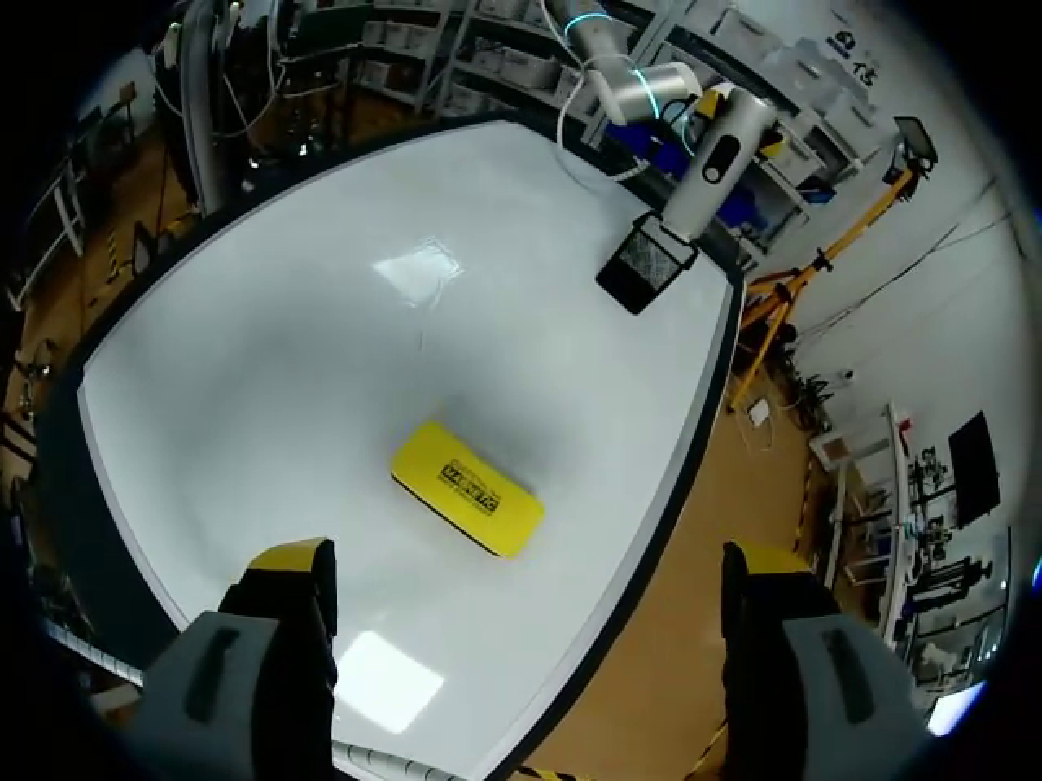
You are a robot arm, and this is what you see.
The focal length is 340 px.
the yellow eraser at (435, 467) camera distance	0.227 m.
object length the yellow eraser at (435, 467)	0.108 m.
